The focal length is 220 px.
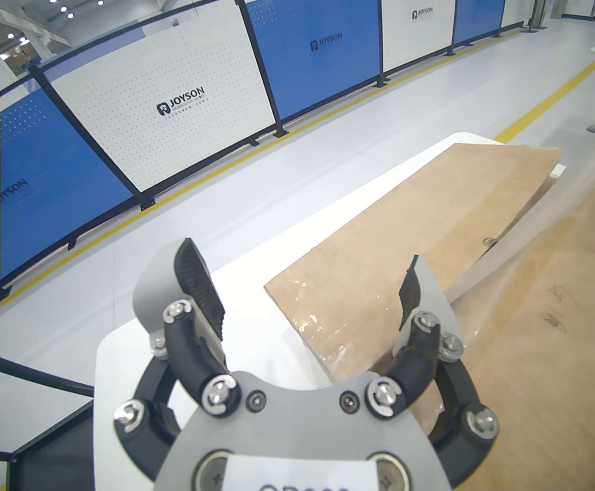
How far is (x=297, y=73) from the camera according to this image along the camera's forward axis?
7.066ft

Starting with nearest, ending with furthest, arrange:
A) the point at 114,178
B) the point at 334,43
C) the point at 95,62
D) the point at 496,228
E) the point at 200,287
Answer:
the point at 200,287 < the point at 496,228 < the point at 95,62 < the point at 114,178 < the point at 334,43

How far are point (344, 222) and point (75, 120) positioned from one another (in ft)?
7.09

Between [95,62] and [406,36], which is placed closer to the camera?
[95,62]

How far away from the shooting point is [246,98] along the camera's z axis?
2032mm

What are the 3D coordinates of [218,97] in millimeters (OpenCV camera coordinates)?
(-751, -1295, 1896)

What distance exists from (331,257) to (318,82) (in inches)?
107.96

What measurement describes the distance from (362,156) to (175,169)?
5.543 feet

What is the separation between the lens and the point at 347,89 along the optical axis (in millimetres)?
2527

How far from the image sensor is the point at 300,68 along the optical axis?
7.033ft

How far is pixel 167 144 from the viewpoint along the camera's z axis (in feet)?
6.17

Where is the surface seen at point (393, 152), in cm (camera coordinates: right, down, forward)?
(68.4, -71.4, 168.7)

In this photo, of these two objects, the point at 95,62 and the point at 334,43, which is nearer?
the point at 95,62

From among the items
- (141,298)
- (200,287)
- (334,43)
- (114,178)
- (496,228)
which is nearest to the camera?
(141,298)

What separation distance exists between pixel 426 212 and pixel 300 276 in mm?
136

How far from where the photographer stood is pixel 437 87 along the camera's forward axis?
7.539 ft

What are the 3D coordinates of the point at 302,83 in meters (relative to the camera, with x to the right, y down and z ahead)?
(-0.011, -1.668, 2.237)

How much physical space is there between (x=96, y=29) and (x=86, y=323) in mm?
2111

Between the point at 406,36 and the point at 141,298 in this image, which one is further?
the point at 406,36

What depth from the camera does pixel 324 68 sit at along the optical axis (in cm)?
226.2

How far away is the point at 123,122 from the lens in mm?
1623

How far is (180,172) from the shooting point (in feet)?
6.81

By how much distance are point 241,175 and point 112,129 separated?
3.334 ft
